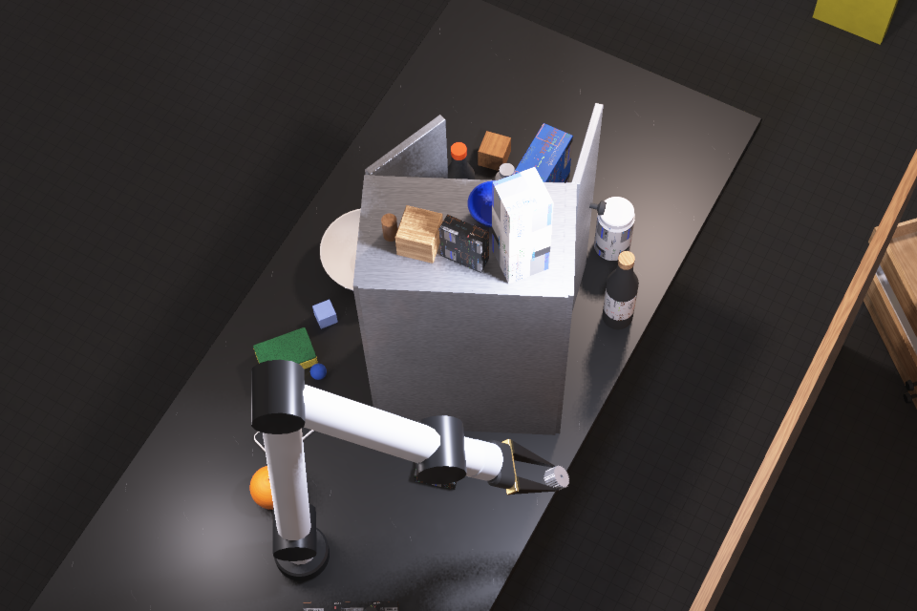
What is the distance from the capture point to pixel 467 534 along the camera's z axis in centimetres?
281.5

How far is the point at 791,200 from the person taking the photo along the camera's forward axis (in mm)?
4022

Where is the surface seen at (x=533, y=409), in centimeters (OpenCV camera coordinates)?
(13.6, 18.8, 280.0)

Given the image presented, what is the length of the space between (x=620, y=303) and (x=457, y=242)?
0.612 metres

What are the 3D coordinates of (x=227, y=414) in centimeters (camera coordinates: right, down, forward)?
(-44.0, 20.8, 293.4)

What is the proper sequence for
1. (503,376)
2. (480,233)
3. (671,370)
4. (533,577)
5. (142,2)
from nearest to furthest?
(480,233), (503,376), (533,577), (671,370), (142,2)

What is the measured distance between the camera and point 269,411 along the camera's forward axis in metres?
2.136

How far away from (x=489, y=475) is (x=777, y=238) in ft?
5.911

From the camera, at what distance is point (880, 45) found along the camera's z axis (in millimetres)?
4247

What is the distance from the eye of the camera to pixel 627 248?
3.045m

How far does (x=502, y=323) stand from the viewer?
98.46 inches

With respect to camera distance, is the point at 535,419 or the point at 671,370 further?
the point at 671,370

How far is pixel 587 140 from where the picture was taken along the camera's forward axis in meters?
2.543

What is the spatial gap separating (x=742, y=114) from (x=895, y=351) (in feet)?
2.870

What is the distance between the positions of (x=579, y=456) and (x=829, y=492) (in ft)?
1.956

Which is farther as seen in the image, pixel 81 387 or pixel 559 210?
pixel 81 387

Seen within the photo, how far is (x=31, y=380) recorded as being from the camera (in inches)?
150.57
